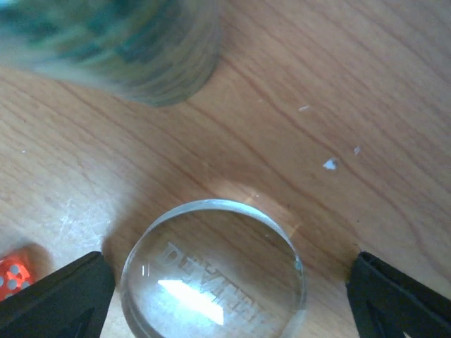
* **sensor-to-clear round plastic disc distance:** 9.7 centimeters
